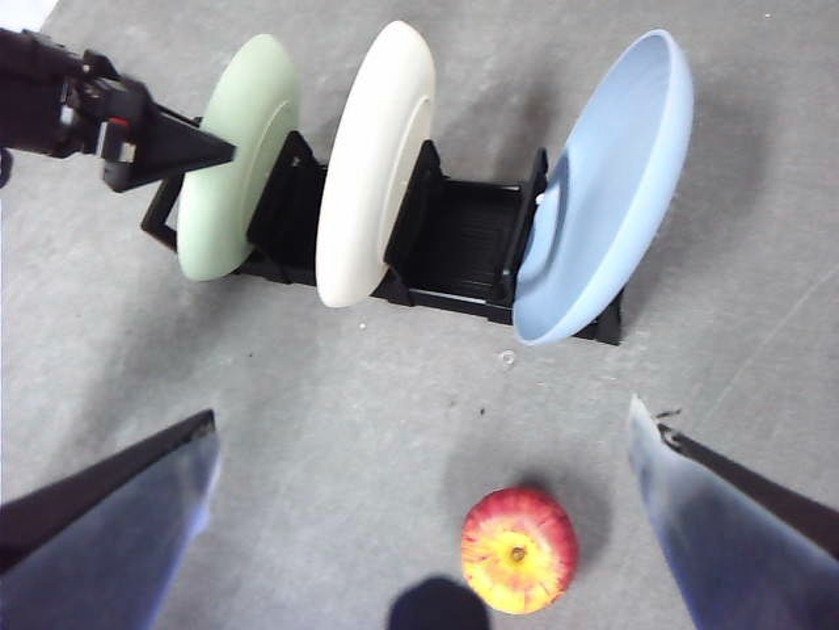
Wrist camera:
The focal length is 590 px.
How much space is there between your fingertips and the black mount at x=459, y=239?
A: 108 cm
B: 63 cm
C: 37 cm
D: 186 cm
C: 37 cm
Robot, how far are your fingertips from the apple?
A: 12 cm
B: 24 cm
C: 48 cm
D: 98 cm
B: 24 cm
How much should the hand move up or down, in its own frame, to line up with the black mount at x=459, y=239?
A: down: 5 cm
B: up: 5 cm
A: down: 5 cm
